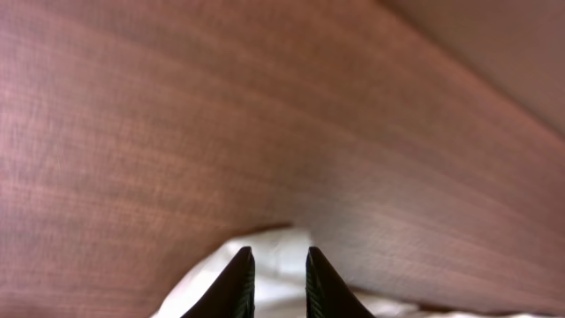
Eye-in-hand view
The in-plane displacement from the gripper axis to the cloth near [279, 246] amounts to 0.2 cm left and 4.5 cm down.
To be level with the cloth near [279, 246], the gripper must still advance 5.5 cm.
